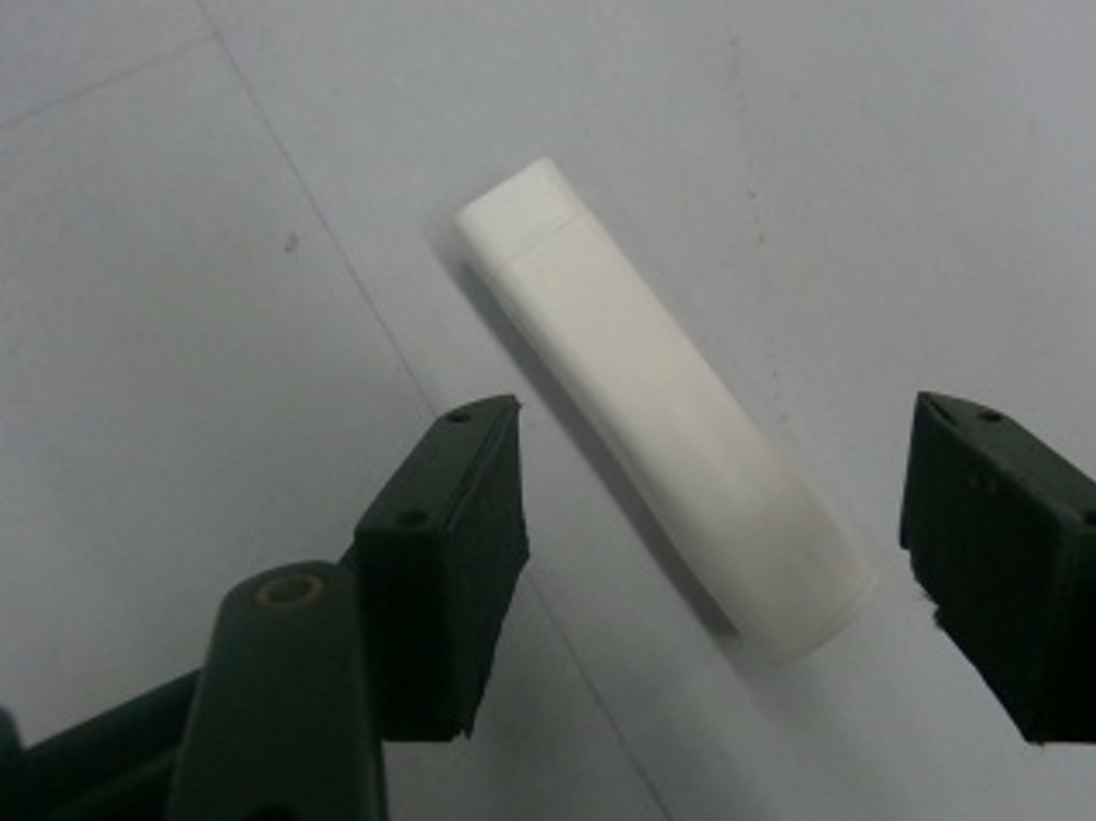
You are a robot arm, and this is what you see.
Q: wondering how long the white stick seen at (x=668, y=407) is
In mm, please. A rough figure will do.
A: Maybe 90 mm.
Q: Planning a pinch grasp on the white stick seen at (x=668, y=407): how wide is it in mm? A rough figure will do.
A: It measures about 21 mm.
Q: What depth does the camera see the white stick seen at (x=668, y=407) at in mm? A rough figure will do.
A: I'd say 119 mm.
